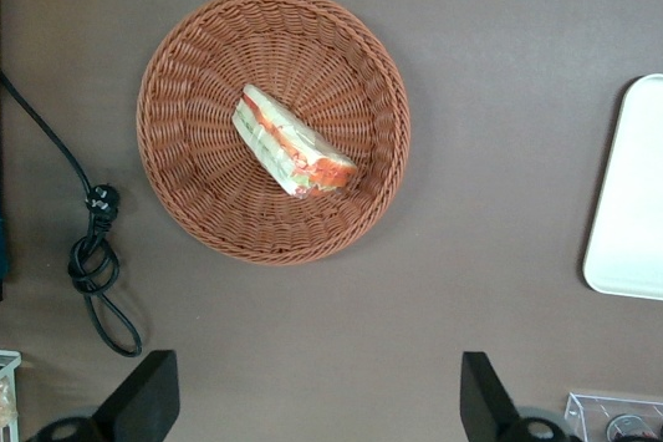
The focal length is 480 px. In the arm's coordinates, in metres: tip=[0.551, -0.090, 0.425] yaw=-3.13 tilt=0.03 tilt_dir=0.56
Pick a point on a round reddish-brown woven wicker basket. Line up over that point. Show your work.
Round reddish-brown woven wicker basket: at (287, 41)
Going straight down, the gripper lands at: (355, 186)
Error right in the picture ~ -0.073 m
Error up in the picture ~ 0.162 m
Picture right, in the arm's axes = (cos(yaw), sin(yaw)) = (cos(-3.13), sin(-3.13)) = (-1.000, -0.012)
Picture up, in the arm's axes = (-sin(yaw), cos(yaw)) = (0.012, -1.000)
Move = error right * picture right + error up * picture up = -0.073 * (-1.000, -0.012) + 0.162 * (0.012, -1.000) = (0.075, -0.161) m
New position = tip + move = (0.551, -0.090) + (0.075, -0.161) = (0.626, -0.251) m
Length of the move = sqrt(0.075**2 + (-0.161)**2) = 0.178 m
Lined up already (within 0.02 m)? 0.178 >= 0.02, so no
